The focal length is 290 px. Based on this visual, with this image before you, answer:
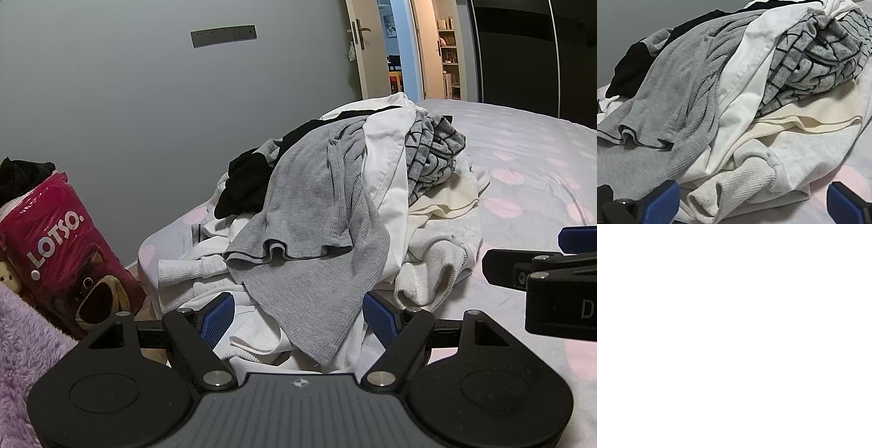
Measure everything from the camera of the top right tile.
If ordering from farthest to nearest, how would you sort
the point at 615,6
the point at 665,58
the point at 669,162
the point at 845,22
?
the point at 615,6
the point at 845,22
the point at 665,58
the point at 669,162

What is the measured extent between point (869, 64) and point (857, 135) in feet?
0.44

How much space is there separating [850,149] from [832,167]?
66 mm

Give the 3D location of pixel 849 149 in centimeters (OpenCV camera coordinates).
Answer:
(13.9, 4.5, 34.3)

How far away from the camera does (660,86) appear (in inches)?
15.07

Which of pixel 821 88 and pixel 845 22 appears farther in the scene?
pixel 845 22

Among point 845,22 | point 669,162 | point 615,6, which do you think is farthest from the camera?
point 615,6

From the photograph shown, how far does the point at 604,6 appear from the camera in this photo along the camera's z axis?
1113 mm

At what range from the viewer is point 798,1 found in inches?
20.66

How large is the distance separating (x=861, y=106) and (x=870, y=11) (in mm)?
728

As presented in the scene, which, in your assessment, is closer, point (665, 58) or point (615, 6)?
point (665, 58)

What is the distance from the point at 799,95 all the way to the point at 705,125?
0.422 ft

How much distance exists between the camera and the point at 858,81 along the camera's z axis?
390 mm

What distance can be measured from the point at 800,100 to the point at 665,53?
7.49 inches

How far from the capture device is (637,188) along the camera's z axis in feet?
0.91

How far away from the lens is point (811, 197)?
0.963 ft

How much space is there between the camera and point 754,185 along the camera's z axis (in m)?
0.25

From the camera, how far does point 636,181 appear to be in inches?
11.44

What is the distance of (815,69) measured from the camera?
34.5cm

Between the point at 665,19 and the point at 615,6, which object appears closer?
the point at 615,6

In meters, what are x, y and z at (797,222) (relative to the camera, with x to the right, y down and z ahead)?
(0.059, 0.106, 0.270)

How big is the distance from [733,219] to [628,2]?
1.14 meters

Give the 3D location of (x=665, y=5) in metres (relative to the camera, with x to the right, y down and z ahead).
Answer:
(-0.310, -0.473, 1.266)
